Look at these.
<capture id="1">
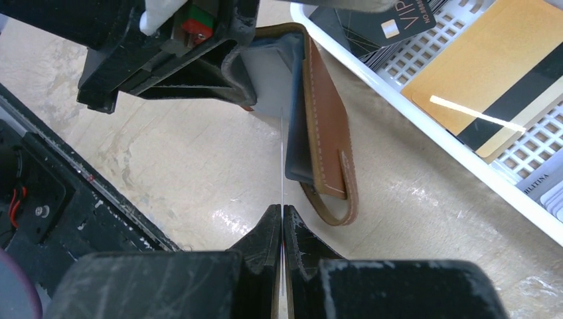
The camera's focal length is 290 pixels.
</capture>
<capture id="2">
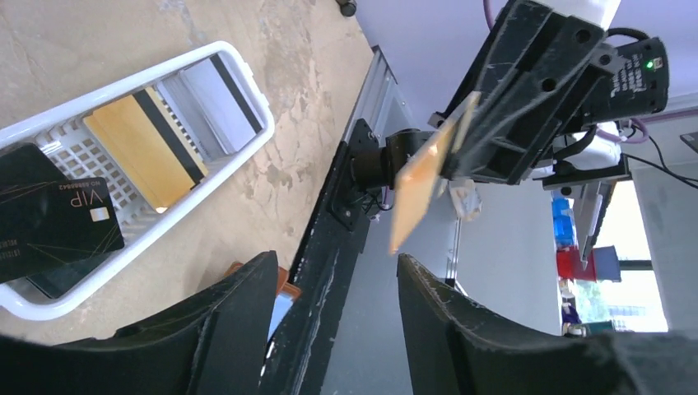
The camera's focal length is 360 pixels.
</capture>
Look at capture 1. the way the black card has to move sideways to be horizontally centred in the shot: left.
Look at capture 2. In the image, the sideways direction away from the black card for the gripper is right.
